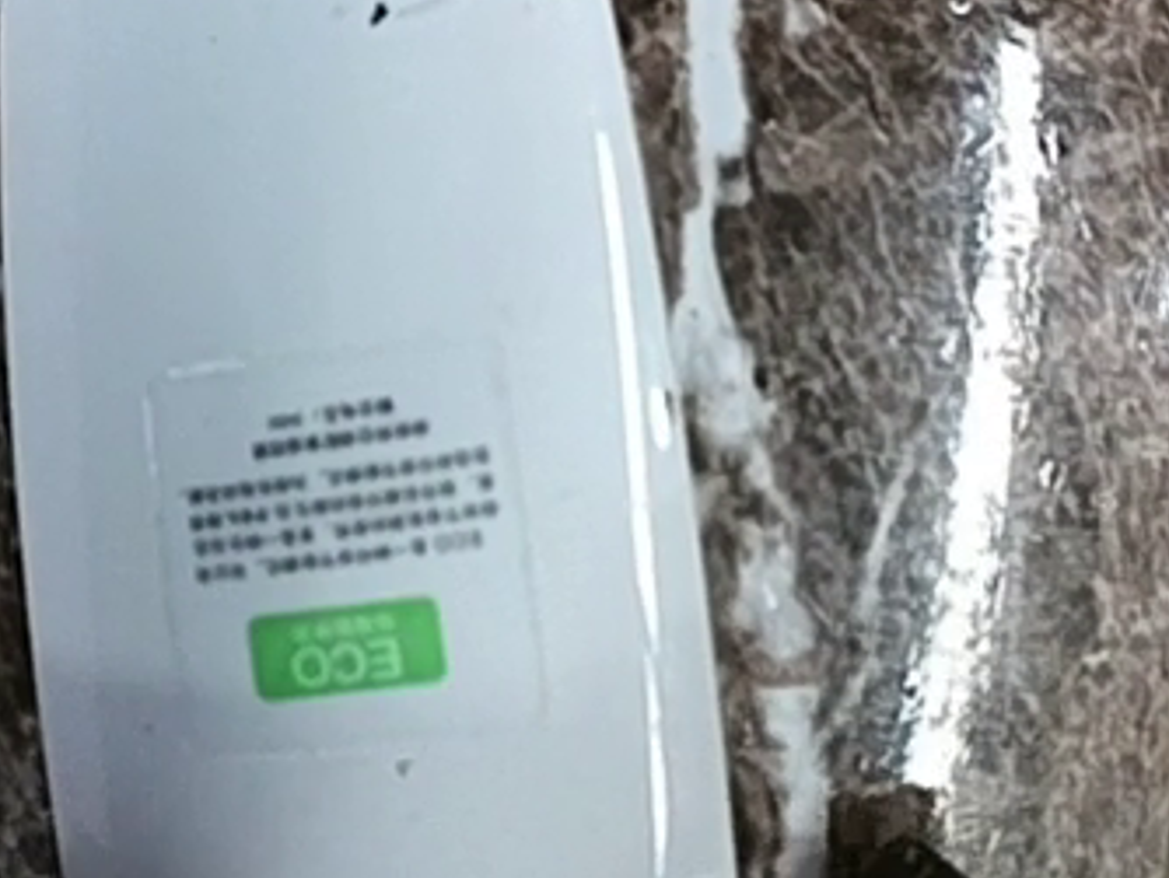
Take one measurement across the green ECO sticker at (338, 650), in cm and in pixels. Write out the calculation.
True size: about 1.5 cm
Edge pixels: (252, 661), (443, 638)
Size in pixels = sqrt((443 - 252)^2 + (661 - 638)^2) = 192 px
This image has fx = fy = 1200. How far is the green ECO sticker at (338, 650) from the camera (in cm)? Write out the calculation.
Depth = focal length * true size / size in pixels = 1200 * 1.5 / 192 = 9.4 cm
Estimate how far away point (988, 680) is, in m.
0.097
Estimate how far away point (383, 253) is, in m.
0.094
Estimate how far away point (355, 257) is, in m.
0.094
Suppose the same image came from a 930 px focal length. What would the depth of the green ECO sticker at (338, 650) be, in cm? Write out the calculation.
Depth = focal length * true size / size in pixels = 930 * 1.5 / 192 = 7.3 cm
